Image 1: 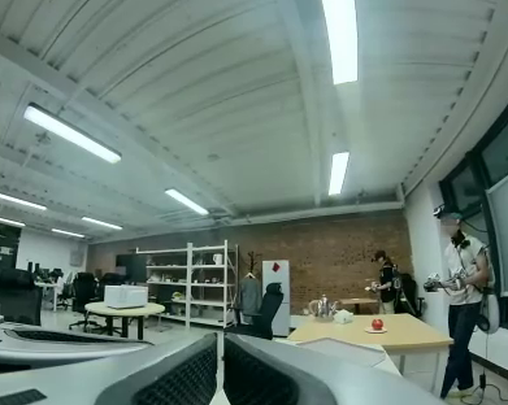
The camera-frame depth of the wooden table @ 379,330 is 1.08m.
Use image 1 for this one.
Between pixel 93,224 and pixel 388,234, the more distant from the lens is pixel 93,224.
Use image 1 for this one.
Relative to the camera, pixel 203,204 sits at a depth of 4.50m.
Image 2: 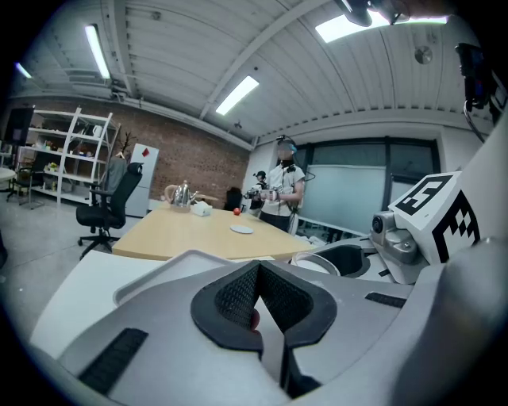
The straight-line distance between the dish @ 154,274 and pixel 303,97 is 2.61m.
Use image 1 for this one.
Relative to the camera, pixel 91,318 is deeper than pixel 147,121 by 0.83m.
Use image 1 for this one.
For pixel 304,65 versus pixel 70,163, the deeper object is pixel 70,163.
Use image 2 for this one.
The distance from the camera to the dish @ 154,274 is 0.18m.
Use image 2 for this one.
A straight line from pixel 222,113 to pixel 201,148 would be 1.29m long.
